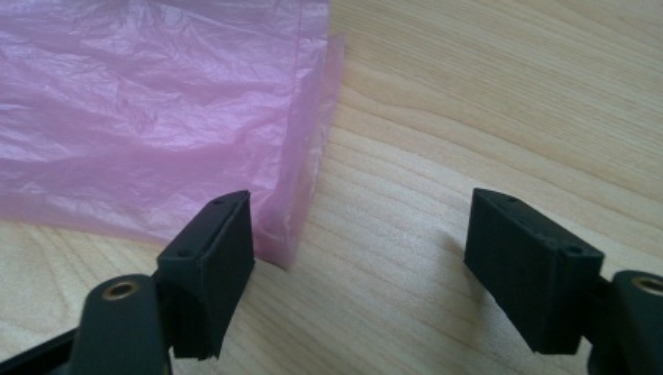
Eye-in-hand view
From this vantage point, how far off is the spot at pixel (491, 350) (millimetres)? 94 mm.
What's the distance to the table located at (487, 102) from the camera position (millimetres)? 140 mm.
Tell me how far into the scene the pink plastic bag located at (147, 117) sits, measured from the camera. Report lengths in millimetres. 117 mm.
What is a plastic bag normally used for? It is normally used for holding or carrying things.
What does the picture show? A black two-fingered gripper is above a light wood-grain surface, with a thin pink plastic bag lying at the upper left.
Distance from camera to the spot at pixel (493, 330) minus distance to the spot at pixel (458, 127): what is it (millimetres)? -37 mm.
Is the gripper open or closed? It is open.
